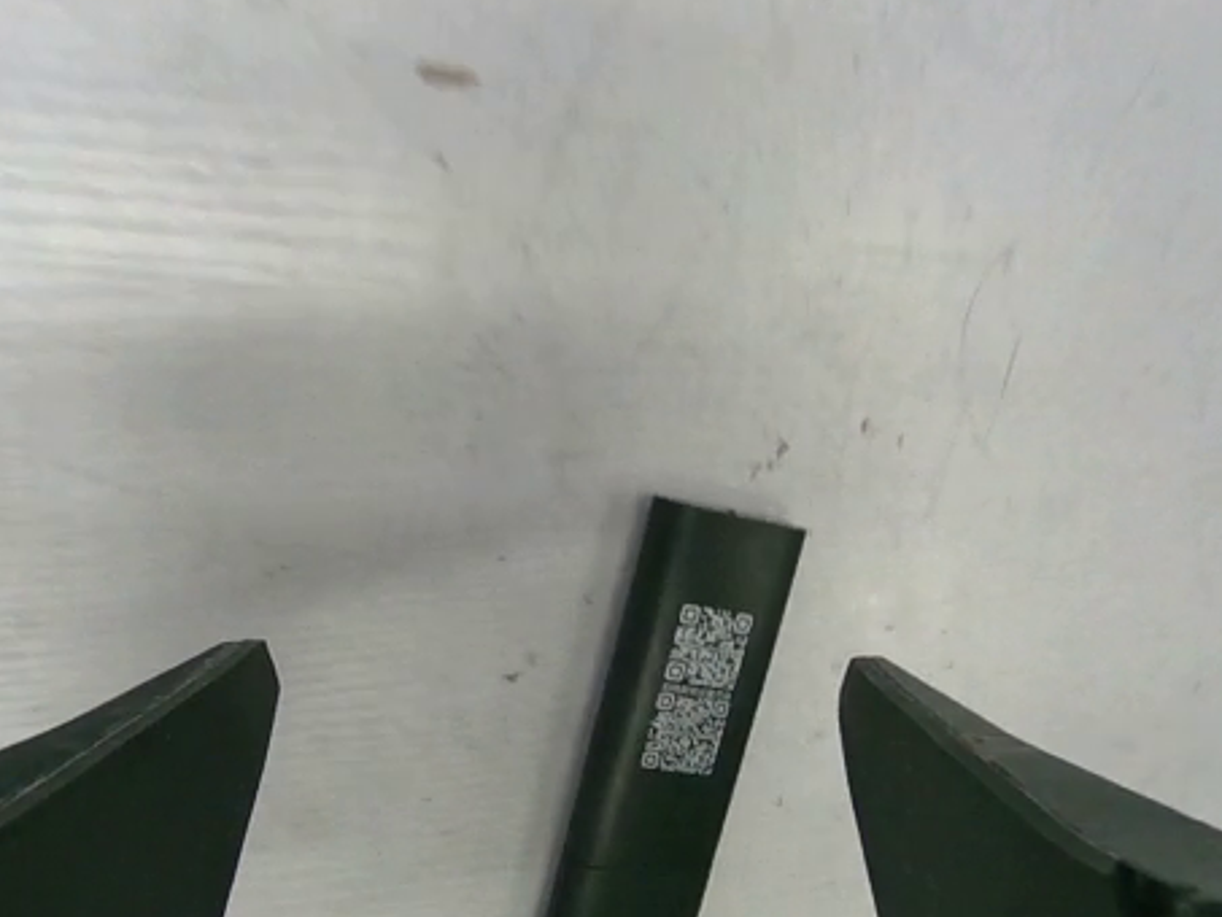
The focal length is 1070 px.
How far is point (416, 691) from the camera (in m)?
0.245
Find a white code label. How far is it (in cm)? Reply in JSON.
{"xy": [702, 681], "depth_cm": 25.1}
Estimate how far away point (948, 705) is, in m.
0.119
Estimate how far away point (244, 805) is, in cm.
14.2
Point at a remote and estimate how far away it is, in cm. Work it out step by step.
Pixel: (654, 837)
Opposite edges: (577, 787), (721, 824)
Size in the image = sqrt((721 - 577)^2 + (824 - 787)^2) = 149 px
Real size: about 3.7 cm
Distance = focal length * real size / size in the image = 1070 * 3.7 / 149 = 26.6 cm
